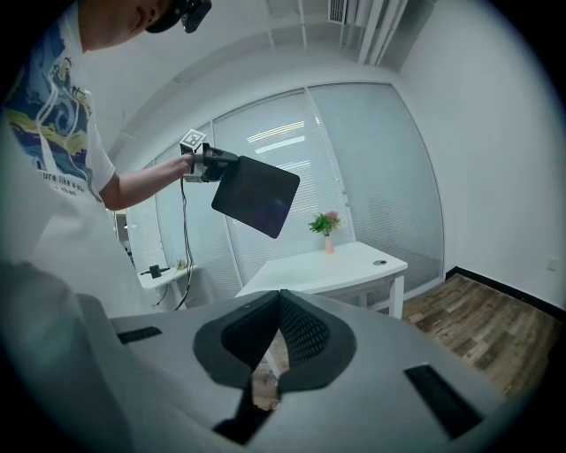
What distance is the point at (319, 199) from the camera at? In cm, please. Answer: 112.0 cm
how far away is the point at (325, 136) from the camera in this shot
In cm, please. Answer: 106.9 cm
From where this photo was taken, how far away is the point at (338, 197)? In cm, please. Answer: 109.1 cm
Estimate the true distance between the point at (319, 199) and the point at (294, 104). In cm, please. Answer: 106.3 cm
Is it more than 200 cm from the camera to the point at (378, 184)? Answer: No
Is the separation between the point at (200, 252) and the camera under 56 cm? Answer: No
